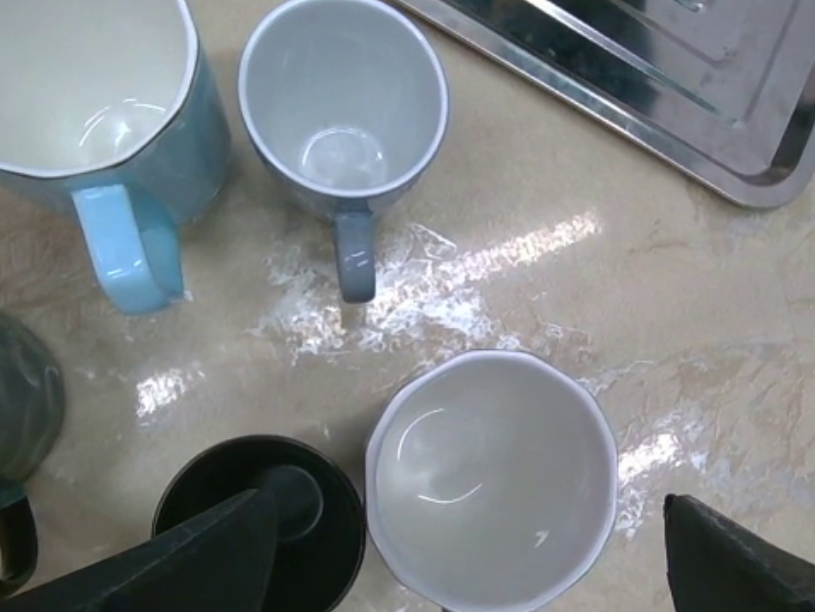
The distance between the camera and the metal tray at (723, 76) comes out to 349 mm.
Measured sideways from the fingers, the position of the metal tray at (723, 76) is 126 mm to the right.
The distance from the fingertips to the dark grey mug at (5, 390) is 179 mm.
